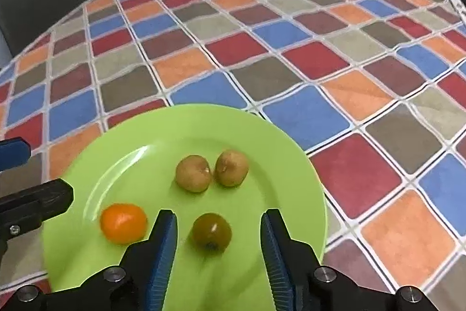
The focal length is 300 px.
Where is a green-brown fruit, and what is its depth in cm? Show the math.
Pixel: (211, 231)
Opposite edges: (192, 226), (231, 238)
Size in the image = √((231 - 192)² + (238 - 226)²) = 41 px
Actual size ≈ 2.7 cm
Distance = focal length · actual size / size in the image = 300 · 2.7 / 41 = 19.8 cm
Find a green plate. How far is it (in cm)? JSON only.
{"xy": [127, 143], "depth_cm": 26.6}
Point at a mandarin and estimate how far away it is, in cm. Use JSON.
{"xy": [123, 223], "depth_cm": 19.6}
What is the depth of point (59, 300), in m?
0.066
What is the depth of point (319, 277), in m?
0.075
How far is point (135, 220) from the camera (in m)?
0.201
